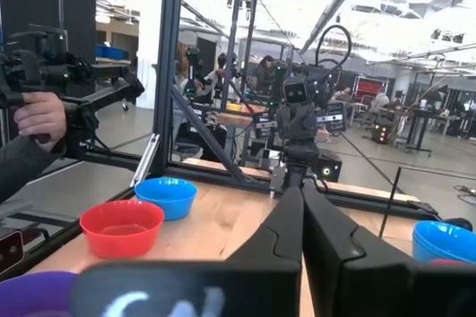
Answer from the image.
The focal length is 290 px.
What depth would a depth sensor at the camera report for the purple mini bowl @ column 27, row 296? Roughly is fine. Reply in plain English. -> That's 302 mm.
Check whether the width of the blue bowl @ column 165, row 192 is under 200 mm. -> yes
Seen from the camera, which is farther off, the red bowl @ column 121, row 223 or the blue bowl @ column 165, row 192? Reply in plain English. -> The blue bowl, it's more distant.
